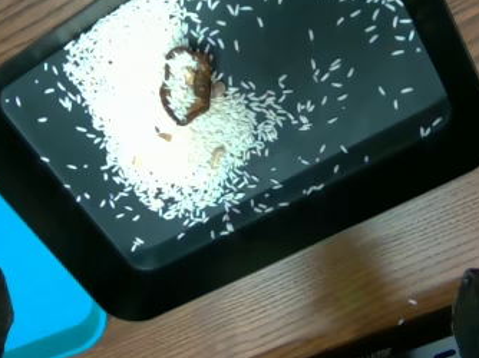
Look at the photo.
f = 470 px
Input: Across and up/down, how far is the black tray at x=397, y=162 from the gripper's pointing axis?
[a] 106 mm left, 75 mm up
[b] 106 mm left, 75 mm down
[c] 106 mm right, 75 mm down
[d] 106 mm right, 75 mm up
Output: c
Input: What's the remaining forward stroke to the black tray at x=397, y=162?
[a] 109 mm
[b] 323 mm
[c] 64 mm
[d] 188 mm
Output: d
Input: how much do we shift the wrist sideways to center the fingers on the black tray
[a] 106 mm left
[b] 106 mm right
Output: b
